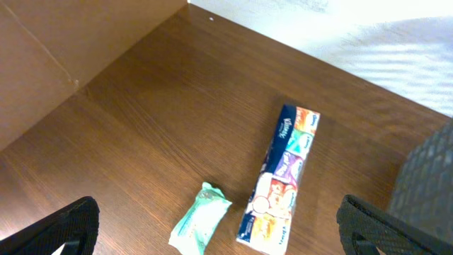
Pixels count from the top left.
Camera view: the long colourful tissue pack at 265,227 left or right of the gripper? Return JSON.

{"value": "right"}

how much left or right till im lined up with the pale green wipes packet
Measure in cm. Return JSON. Count right as positive.

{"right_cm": -5.5}

How big a vertical shift, in the gripper's own frame, aims the gripper at the pale green wipes packet in cm? Return JSON. Count up as positive.

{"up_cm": -24.4}

Work out how far the pale green wipes packet is from the camera's viewpoint. Measure in cm. Return JSON.

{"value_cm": 37.2}

you need to point at the long colourful tissue pack at 265,227 - up or down in your camera picture? Return JSON.

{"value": "down"}

What is the depth gap between the gripper fingertips and the long colourful tissue pack at 265,227, along the approach direction only in cm? Return JSON.

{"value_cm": 17.7}

